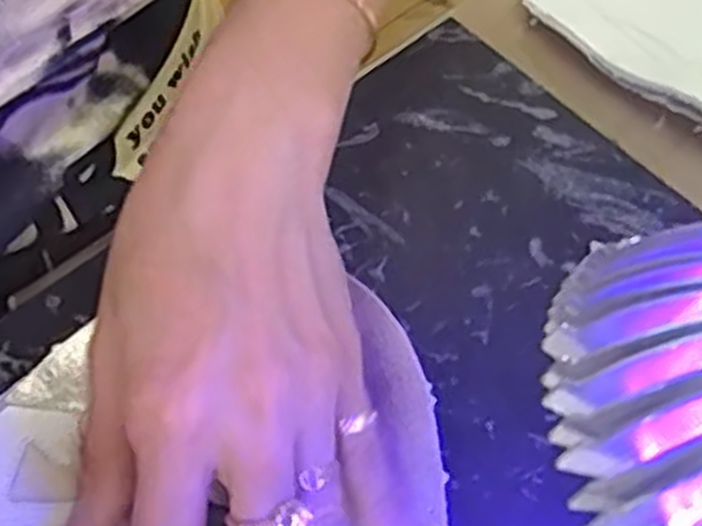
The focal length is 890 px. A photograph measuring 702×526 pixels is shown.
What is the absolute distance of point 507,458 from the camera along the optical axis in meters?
0.273

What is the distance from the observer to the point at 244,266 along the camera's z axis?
24.3 cm

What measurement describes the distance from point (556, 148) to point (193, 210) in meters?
0.146

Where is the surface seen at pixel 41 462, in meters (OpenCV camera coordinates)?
(-0.090, 0.058, 0.280)

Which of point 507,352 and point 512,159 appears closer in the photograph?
point 507,352

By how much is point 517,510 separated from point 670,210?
117 mm

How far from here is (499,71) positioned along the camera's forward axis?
347 mm

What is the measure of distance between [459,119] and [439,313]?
0.267 feet

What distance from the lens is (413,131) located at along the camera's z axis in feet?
1.107

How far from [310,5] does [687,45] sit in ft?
0.577

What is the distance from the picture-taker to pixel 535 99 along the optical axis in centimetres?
33.7

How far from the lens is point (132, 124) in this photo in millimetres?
343

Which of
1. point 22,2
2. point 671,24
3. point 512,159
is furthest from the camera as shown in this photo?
point 671,24

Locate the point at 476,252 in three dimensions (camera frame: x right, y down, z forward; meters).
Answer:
(0.044, -0.004, 0.309)

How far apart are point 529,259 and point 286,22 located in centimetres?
11.4

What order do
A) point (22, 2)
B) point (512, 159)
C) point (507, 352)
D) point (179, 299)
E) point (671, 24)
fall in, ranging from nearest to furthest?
point (22, 2), point (179, 299), point (507, 352), point (512, 159), point (671, 24)

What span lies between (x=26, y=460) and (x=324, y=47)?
0.502 feet

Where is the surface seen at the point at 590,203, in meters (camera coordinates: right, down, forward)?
(0.087, -0.022, 0.314)

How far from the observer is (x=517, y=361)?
0.939 ft

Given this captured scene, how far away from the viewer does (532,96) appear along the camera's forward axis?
0.338 metres

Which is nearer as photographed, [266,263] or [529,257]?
[266,263]

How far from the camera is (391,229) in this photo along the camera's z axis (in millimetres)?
320
